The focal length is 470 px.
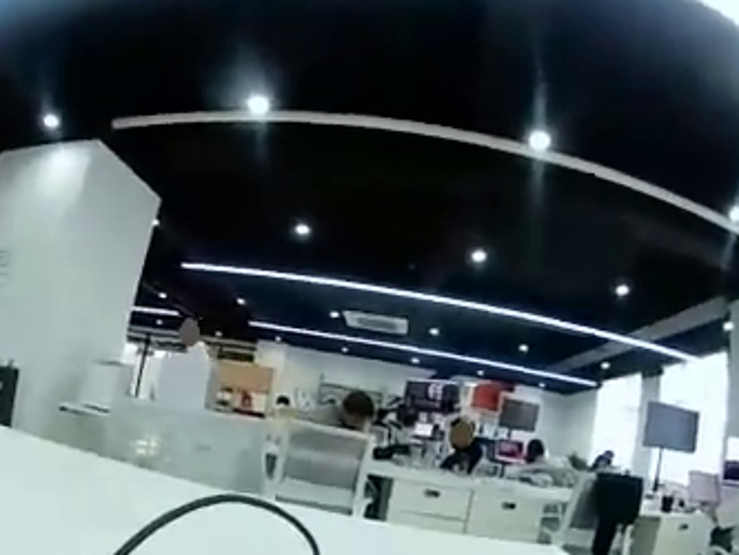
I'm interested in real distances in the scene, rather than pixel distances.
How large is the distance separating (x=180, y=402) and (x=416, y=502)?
1.309 m

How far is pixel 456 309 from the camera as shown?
5035mm

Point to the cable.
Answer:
(214, 500)

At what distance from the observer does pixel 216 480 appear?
1.085 meters

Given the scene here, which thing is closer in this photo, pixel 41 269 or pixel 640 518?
pixel 640 518

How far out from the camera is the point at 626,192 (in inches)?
121.21

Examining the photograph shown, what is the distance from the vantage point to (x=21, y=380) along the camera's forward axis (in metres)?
2.179

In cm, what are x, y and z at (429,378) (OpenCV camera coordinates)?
(68.5, 110.6, 514.9)

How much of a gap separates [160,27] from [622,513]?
135.34 inches

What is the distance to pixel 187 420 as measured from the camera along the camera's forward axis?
1.101m

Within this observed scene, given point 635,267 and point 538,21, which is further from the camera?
point 635,267

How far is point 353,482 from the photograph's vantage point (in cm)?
207.7

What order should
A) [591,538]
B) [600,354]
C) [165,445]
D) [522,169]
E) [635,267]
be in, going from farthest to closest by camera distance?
[600,354] → [635,267] → [522,169] → [591,538] → [165,445]

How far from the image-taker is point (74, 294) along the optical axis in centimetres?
259.1

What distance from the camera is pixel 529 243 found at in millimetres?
4069

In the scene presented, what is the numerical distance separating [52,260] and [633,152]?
3688 mm

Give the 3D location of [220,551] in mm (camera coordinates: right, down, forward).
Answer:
(-177, 336, 484)

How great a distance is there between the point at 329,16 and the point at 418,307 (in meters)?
3.401
